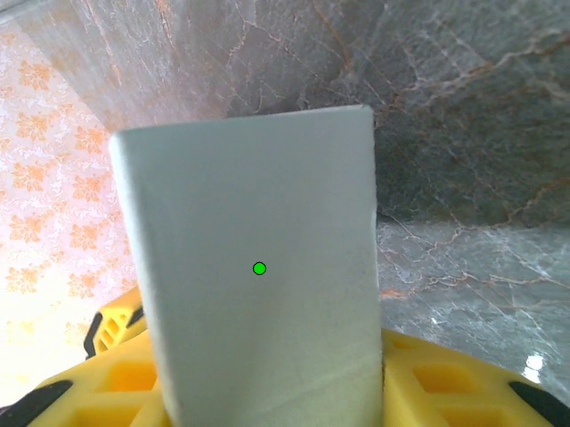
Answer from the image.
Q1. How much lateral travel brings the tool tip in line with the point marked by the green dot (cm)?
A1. 0.5 centimeters to the left or so.

